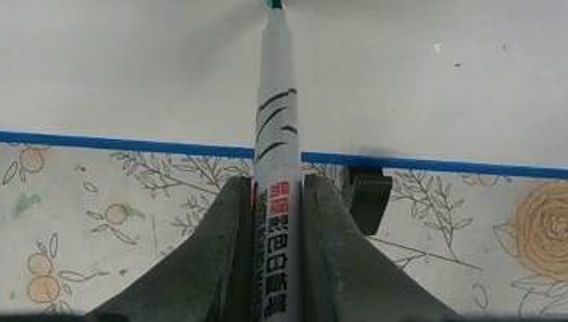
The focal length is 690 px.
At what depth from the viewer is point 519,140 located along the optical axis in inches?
9.71

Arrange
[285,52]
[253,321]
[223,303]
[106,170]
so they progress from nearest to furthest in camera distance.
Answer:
[223,303] < [253,321] < [285,52] < [106,170]

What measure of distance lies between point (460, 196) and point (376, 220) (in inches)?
1.53

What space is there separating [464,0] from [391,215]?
0.372 ft

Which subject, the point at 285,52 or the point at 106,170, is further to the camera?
the point at 106,170

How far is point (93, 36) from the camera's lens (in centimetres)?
20.5

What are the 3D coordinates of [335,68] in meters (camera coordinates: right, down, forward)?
(0.016, -0.029, 0.216)

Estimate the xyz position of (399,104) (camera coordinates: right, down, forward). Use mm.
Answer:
(39, -19, 231)

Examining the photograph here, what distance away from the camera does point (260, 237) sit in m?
0.126

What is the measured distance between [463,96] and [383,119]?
2.8cm

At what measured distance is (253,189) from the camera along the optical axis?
135 millimetres

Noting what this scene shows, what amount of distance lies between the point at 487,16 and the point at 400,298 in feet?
0.436

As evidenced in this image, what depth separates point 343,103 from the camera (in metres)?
0.231

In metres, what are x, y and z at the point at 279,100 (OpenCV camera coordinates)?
(-0.001, -0.014, 0.159)

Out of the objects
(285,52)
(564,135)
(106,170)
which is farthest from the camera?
(106,170)

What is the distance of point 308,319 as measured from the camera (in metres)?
0.104

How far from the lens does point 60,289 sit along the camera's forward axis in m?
0.279

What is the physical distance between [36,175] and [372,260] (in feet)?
0.678

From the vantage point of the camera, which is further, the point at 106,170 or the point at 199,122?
the point at 106,170

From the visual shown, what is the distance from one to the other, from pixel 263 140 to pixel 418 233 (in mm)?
148

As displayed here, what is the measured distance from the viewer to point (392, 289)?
8.7 centimetres

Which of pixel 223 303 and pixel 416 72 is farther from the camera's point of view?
pixel 416 72

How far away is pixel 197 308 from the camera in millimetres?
80
